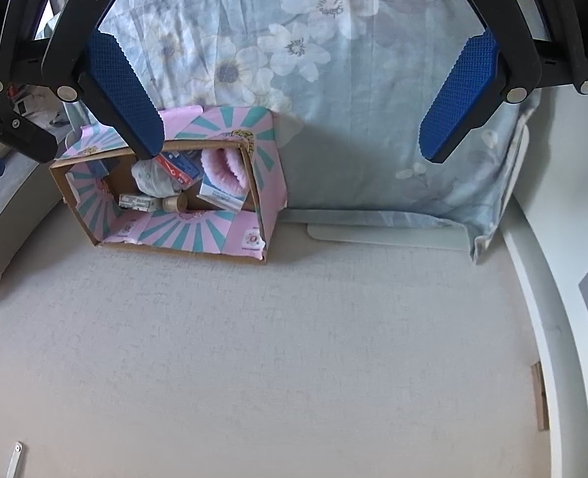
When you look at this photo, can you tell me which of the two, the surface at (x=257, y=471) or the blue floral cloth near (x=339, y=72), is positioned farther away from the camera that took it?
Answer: The blue floral cloth near (x=339, y=72), I'd say.
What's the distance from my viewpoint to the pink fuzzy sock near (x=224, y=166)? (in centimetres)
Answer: 35.1 centimeters, roughly.
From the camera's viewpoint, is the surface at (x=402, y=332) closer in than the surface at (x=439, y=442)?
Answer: no
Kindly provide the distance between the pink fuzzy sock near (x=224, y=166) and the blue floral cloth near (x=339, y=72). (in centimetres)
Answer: Around 18.0 centimeters.
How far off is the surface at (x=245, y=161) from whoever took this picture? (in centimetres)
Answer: It's roughly 31.1 centimeters from the lens.
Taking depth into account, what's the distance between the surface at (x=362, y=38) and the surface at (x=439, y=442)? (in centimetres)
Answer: It comes to 44.6 centimeters.
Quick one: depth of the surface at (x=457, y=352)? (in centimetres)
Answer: That's 31.2 centimeters.
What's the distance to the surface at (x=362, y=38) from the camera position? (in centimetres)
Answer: 28.1 centimeters.
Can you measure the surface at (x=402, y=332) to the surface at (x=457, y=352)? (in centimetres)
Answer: Looks like 7.7 centimeters.
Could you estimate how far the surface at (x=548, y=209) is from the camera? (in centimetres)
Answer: 30.3 centimeters, roughly.
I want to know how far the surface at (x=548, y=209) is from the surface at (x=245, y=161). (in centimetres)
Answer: Just about 40.0 centimeters.
